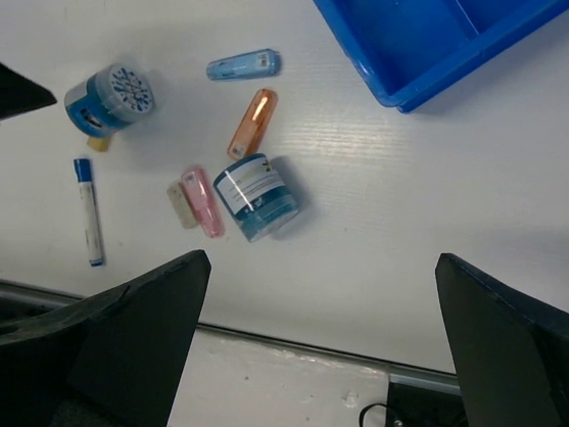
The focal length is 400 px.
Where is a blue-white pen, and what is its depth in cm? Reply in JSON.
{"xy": [83, 163], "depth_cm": 51.8}
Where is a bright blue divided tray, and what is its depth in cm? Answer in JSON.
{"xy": [416, 28], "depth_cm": 38.0}
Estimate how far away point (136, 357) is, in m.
0.098
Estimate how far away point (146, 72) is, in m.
0.481
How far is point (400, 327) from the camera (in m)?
0.420
